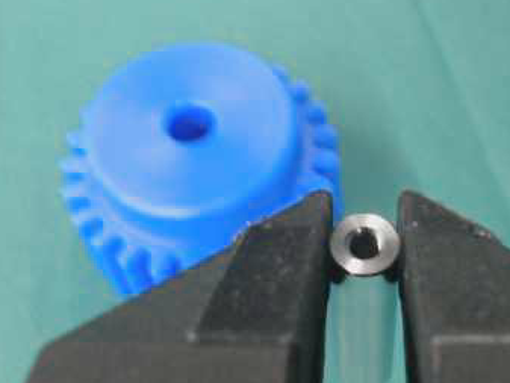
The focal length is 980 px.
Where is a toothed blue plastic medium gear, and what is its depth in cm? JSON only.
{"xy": [199, 141], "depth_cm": 26.6}
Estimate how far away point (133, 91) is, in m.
0.276
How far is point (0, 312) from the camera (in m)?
0.286
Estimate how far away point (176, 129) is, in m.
0.275
